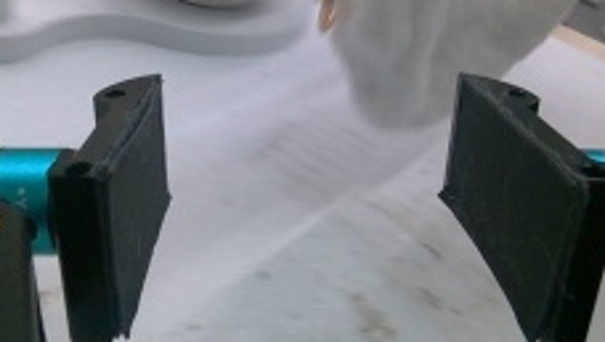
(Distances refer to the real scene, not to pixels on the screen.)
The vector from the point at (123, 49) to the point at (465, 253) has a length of 205 millimetres.
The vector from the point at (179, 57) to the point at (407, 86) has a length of 157 millimetres.
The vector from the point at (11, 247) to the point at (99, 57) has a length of 257 millimetres.
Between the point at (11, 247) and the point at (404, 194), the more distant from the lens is the point at (404, 194).
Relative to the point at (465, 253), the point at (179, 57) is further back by 59 millimetres.
